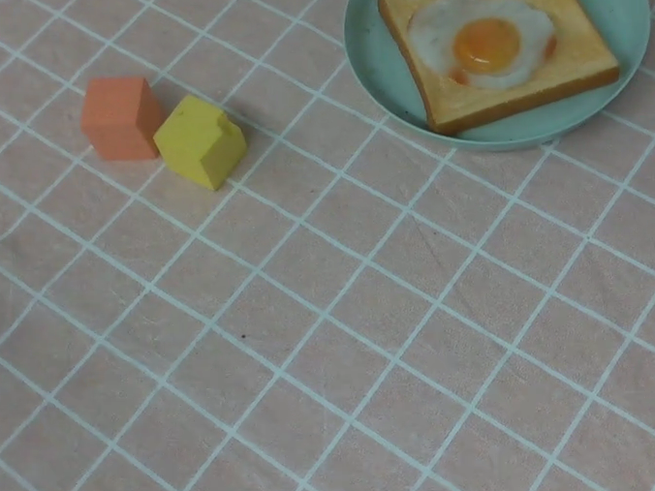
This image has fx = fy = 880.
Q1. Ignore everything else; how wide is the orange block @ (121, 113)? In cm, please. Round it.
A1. 5 cm, roughly.

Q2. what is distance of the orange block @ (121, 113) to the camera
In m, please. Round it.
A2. Looks like 0.52 m.

